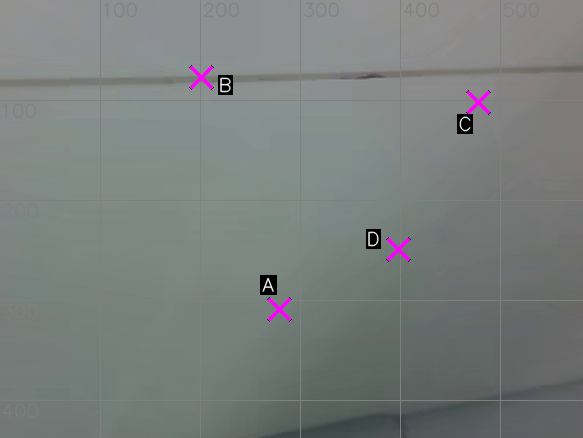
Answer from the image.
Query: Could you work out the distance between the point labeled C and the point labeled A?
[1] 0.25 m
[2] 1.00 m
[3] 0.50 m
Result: 1
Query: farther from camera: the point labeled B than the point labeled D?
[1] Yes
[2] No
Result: 2
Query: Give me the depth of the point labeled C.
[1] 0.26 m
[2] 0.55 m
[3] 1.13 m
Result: 2
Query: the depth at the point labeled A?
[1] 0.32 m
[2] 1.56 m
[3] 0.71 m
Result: 3
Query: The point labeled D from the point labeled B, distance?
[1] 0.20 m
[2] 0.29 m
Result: 2
